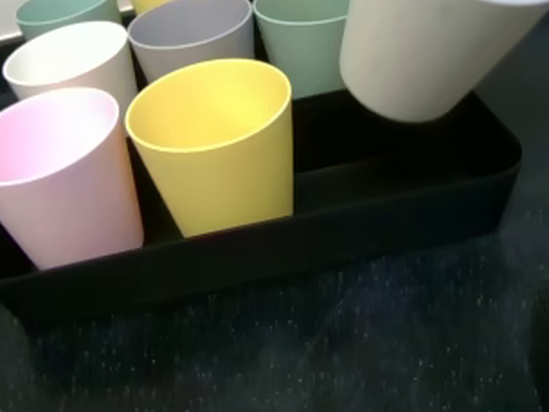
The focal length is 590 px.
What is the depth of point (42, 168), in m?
0.306
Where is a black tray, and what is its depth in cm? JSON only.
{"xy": [377, 218], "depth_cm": 26.5}
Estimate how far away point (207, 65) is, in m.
0.296
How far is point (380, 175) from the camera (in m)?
0.333
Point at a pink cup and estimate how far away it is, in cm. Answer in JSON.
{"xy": [54, 175], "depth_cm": 24.6}
